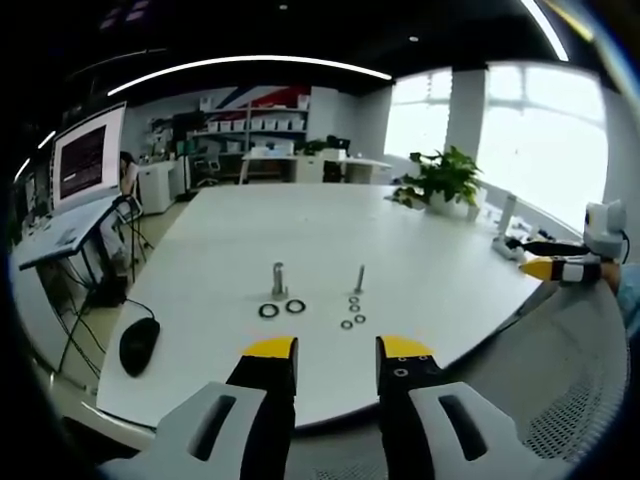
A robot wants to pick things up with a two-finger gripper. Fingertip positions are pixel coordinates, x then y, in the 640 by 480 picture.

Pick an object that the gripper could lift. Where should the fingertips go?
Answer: [[269, 284], [289, 275]]

